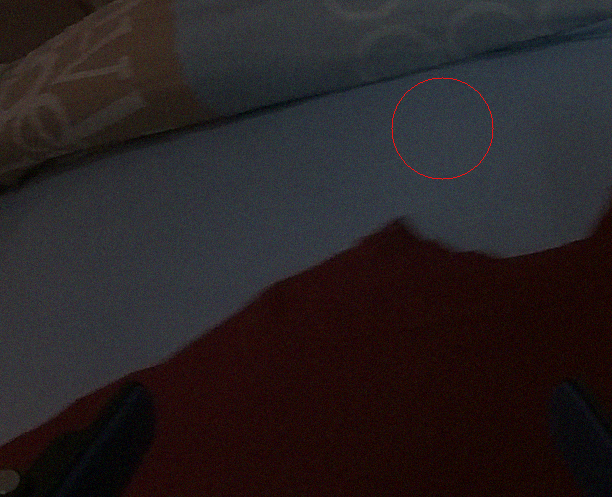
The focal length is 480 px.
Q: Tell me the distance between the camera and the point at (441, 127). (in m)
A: 0.397
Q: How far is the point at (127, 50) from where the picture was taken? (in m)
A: 0.572
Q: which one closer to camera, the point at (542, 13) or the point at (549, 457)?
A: point at (549, 457)
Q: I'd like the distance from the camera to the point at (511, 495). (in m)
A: 0.171
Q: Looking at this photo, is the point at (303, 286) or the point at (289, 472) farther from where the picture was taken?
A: point at (303, 286)
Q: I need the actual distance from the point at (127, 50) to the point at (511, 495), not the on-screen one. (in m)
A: 0.633
